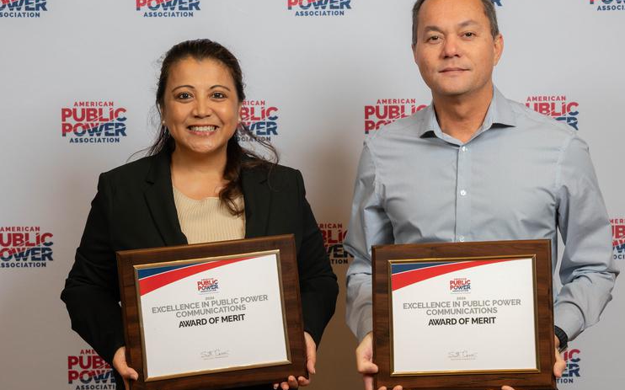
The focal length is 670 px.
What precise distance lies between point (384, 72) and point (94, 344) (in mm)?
1496

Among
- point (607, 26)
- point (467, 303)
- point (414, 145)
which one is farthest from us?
point (607, 26)

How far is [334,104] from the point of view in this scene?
8.34 feet

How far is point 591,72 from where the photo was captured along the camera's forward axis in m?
2.49

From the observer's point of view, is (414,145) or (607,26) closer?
(414,145)

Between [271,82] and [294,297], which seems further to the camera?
[271,82]

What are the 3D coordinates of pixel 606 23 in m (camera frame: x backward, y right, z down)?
(-2.49, 1.11, -0.65)

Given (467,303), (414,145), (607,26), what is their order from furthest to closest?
(607,26)
(414,145)
(467,303)

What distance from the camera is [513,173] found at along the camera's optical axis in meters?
1.53

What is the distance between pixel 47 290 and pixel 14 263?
0.16 meters

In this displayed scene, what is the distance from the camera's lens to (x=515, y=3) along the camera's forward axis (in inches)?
98.1

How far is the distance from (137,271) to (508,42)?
1736 millimetres

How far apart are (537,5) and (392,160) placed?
123 centimetres

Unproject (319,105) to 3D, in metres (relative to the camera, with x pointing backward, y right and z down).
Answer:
(-2.54, 0.03, -0.34)

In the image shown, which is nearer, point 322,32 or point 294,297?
point 294,297

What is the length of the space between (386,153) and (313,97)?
3.03 ft

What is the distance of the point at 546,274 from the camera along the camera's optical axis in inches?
50.9

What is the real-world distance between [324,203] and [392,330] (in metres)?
1.27

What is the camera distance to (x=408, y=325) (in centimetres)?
134

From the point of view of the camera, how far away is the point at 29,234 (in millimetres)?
2603

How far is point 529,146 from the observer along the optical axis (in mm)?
1543

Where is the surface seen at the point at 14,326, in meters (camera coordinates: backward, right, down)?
(-2.62, -1.15, 0.51)

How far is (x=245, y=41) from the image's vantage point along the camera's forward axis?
253 cm
